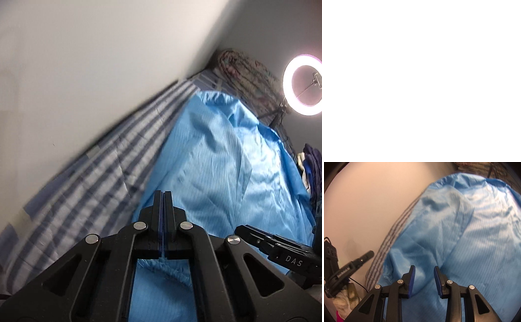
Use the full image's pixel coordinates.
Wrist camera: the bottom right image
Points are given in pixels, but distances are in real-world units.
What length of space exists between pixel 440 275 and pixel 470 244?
11.5 cm

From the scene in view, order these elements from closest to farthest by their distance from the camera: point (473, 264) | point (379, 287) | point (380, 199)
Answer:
point (379, 287), point (473, 264), point (380, 199)

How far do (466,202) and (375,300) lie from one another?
30.9cm

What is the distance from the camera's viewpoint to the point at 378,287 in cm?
6.4

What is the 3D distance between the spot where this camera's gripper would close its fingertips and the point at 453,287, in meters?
0.072

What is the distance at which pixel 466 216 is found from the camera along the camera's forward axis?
0.181 meters

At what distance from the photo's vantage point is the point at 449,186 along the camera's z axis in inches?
9.94

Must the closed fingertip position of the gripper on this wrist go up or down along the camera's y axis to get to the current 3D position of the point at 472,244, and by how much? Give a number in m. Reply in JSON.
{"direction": "up", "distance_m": 0.042}

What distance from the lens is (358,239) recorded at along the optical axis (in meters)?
0.248

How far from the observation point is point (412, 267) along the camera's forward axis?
10.7cm

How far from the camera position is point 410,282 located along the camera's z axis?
78 millimetres

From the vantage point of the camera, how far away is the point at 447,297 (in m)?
0.064

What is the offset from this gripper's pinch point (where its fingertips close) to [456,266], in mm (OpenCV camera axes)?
(71, 5, 16)

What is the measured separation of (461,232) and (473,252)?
2.47 inches

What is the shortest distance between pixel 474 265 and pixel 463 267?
25 mm

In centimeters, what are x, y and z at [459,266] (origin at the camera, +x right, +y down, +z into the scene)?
(7.7, 4.3, 14.2)

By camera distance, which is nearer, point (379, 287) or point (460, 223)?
point (379, 287)

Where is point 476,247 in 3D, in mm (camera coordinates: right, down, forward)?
(120, 3, 141)

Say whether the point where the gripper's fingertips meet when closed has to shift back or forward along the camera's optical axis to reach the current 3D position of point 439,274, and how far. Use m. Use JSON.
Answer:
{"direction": "back", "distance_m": 0.038}

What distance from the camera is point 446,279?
0.079 metres

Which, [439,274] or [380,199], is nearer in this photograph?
[439,274]

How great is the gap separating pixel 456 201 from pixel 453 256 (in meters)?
0.192

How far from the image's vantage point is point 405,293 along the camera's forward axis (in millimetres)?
62

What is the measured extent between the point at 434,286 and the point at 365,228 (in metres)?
0.340

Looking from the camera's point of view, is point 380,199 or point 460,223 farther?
point 380,199

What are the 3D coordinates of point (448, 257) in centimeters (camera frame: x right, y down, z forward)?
(5.9, 2.5, 16.4)

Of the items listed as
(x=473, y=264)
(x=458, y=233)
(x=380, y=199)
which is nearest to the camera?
(x=473, y=264)
